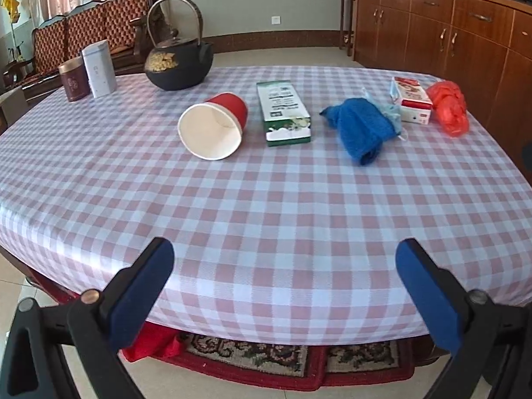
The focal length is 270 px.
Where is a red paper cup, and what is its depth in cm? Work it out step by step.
Location: (211, 127)
Edges: (204, 101), (228, 156)
Size in pixels = sqrt((228 - 204)^2 + (156 - 101)^2) = 60 px
Actual size ≈ 6.7 cm
Distance = focal length * actual size / size in pixels = 270 * 6.7 / 60 = 30.1 cm
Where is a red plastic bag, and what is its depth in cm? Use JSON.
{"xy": [446, 95], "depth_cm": 33.5}
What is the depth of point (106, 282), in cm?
19.5
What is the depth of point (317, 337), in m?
0.198
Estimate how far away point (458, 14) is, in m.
0.929
